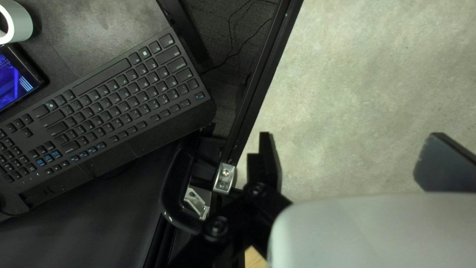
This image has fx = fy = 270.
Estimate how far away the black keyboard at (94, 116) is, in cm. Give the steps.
True span ≈ 12.6 cm
Opposite edges: (75, 81), (112, 147)
Apparent span = √((112 - 75)² + (147 - 81)²) = 76 px
Distance = focal length · true span / apparent span = 270 · 12.6 / 76 = 44.8 cm
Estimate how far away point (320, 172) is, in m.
0.326
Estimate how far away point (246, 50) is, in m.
1.124
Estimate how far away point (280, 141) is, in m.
0.307
